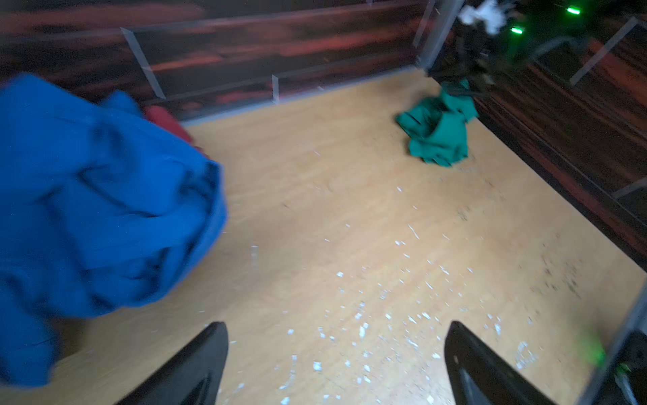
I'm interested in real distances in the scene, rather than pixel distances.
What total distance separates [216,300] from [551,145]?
0.792 meters

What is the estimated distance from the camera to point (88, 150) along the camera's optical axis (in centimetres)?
28.1

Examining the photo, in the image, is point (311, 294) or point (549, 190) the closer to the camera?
point (311, 294)

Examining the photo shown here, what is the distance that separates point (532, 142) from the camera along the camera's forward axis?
23.08 inches

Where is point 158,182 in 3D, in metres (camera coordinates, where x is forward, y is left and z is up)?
(0.248, 0.185, 0.021)

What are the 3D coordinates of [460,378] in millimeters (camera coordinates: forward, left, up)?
(86, -51, -63)

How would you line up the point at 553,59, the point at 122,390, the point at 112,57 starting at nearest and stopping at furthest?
the point at 122,390, the point at 112,57, the point at 553,59

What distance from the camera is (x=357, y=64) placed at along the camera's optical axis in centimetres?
60.9

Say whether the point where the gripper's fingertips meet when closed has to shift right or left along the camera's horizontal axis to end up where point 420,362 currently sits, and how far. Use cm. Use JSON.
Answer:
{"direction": "right", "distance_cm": 13.1}

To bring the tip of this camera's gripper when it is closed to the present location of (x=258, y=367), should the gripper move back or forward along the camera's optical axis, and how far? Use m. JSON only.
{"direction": "forward", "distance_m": 0.192}

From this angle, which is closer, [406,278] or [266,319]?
[266,319]

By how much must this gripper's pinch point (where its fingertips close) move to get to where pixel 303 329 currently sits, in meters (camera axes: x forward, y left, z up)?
(0.221, 0.033, -0.113)

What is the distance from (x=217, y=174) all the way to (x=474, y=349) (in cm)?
32.0

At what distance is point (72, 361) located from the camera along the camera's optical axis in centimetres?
26.1

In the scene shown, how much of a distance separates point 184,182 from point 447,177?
1.642 feet

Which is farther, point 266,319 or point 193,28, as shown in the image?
point 193,28

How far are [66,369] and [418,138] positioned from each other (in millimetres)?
640

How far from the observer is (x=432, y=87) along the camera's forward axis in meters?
0.682

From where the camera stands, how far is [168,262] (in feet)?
0.908

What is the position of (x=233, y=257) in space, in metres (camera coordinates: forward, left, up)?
(0.348, 0.145, -0.078)

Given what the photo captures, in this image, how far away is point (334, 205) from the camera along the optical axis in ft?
1.384

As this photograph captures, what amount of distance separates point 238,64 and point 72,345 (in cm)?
46.7

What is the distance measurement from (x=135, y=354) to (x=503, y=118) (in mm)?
884

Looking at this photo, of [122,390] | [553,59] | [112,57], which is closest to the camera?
[122,390]

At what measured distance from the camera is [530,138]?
0.586m

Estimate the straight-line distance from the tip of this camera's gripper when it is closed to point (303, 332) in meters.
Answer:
0.250

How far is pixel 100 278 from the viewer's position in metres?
0.247
